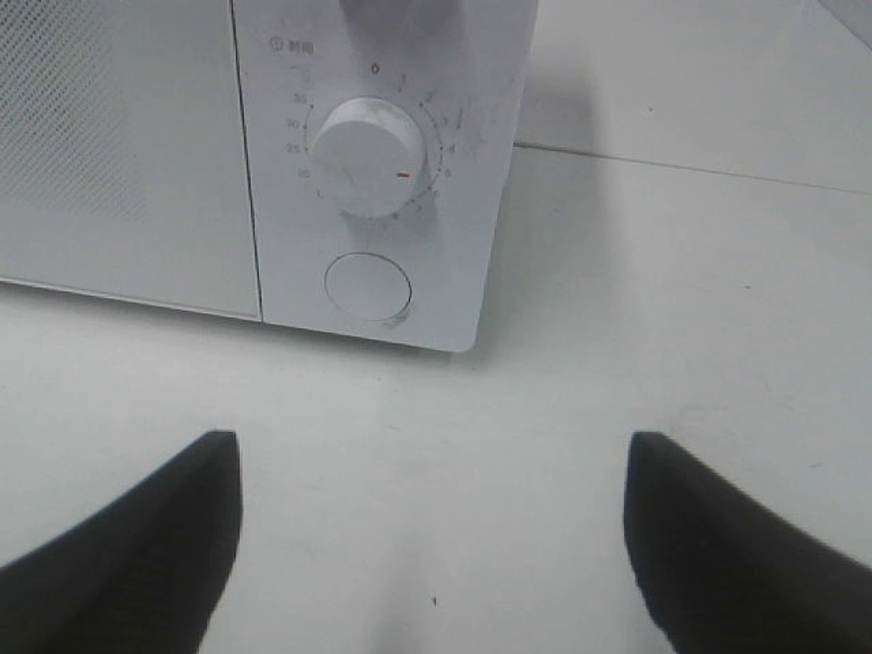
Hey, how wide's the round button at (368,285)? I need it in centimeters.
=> 3.5
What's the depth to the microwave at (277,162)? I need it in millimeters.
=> 247
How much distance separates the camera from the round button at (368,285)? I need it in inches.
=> 10.8
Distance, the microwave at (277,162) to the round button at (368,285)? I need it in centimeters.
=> 6.0
